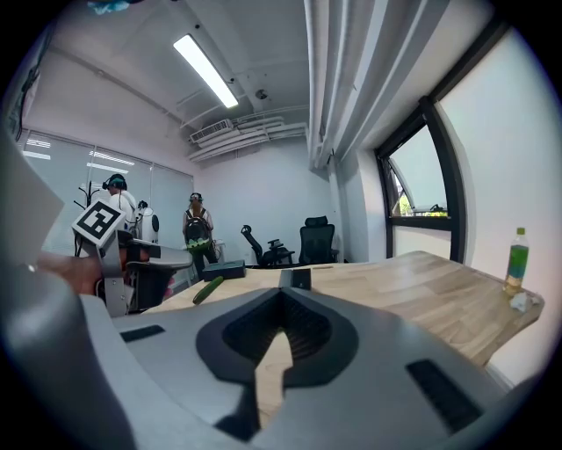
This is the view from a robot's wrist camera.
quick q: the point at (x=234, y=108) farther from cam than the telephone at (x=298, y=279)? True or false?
true
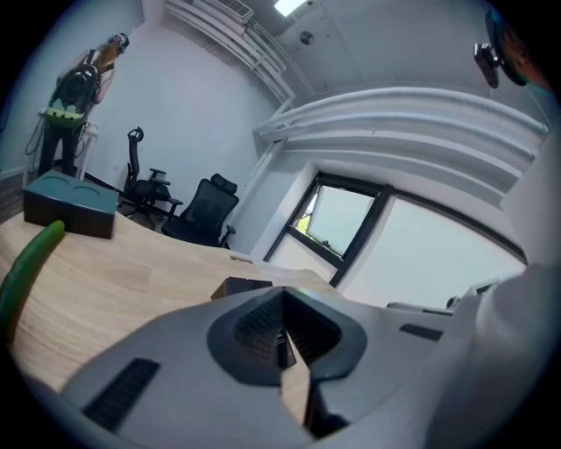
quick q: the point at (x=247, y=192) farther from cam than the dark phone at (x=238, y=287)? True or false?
true
